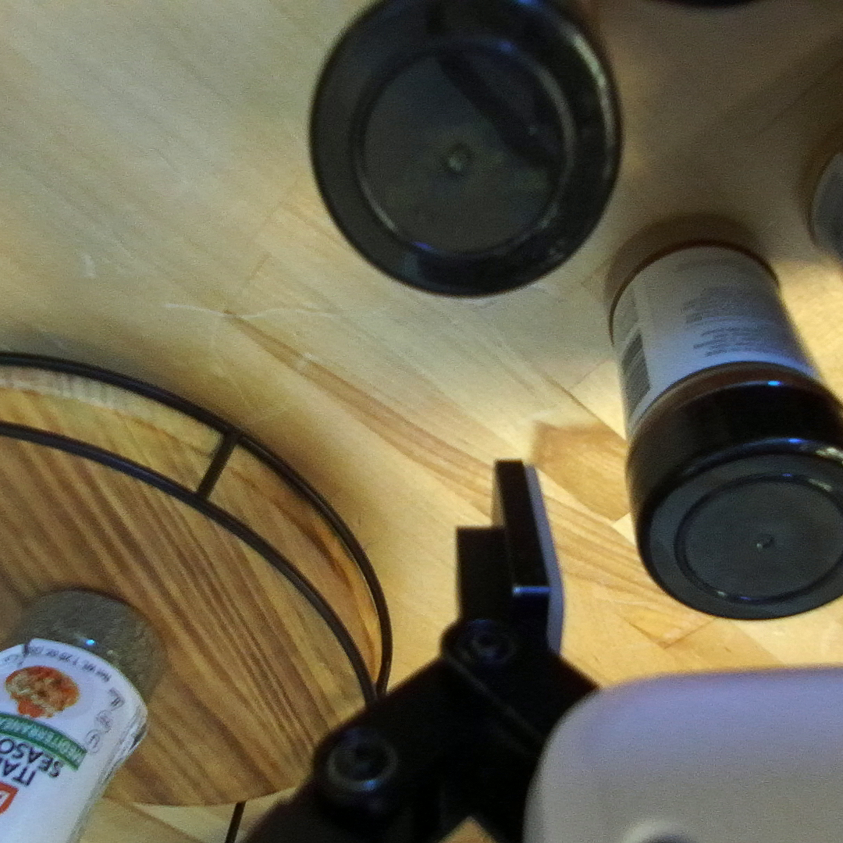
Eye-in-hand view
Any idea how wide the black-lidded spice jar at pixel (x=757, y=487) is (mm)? 39 mm
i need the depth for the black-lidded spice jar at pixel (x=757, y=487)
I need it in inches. 5.5 in
